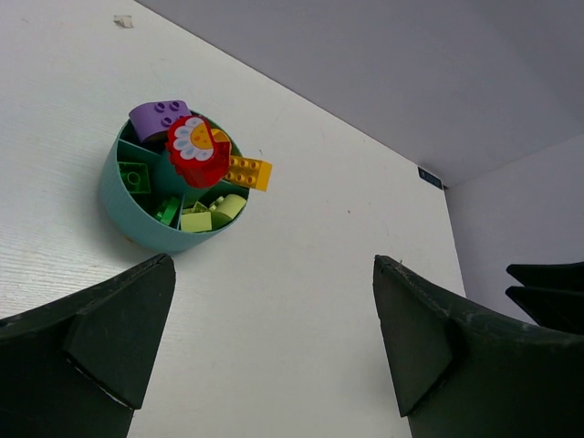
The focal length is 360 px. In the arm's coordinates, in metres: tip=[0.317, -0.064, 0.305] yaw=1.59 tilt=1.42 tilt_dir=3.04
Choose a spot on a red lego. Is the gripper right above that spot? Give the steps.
Red lego: at (199, 159)
Spot straight below the gripper: (95, 347)
Error right in the image ≈ 0.013 m
Error up in the image ≈ 0.137 m
Image right, in the arm's axes = (cos(yaw), sin(yaw)) = (cos(1.59), sin(1.59)) = (-0.019, 1.000)
Image up, in the arm's axes = (-sin(yaw), cos(yaw)) = (-1.000, -0.019)
Move = error right × image right + error up × image up = 0.013 × (-0.019, 1.000) + 0.137 × (-1.000, -0.019) = (-0.137, 0.010) m
New position = tip + move = (0.317, -0.064) + (-0.137, 0.010) = (0.180, -0.054) m
Distance to move = √((-0.137)² + 0.010²) = 0.137 m
Lined up (within 0.02 m)? 0.137 ≥ 0.02, so no
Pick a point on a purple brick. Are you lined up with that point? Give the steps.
Purple brick: at (152, 118)
Spot straight below the gripper: (95, 347)
Error right in the image ≈ -0.024 m, after correcting for the viewing angle (in raw pixels, the point is right of the landing spot)
Error up in the image ≈ 0.193 m
Image right, in the arm's axes = (cos(yaw), sin(yaw)) = (cos(1.59), sin(1.59)) = (-0.019, 1.000)
Image up, in the arm's axes = (-sin(yaw), cos(yaw)) = (-1.000, -0.019)
Move = error right × image right + error up × image up = -0.024 × (-0.019, 1.000) + 0.193 × (-1.000, -0.019) = (-0.193, -0.028) m
New position = tip + move = (0.317, -0.064) + (-0.193, -0.028) = (0.124, -0.092) m
Distance to move = √((-0.193)² + (-0.028)²) = 0.195 m
Lined up (within 0.02 m)? 0.195 ≥ 0.02, so no
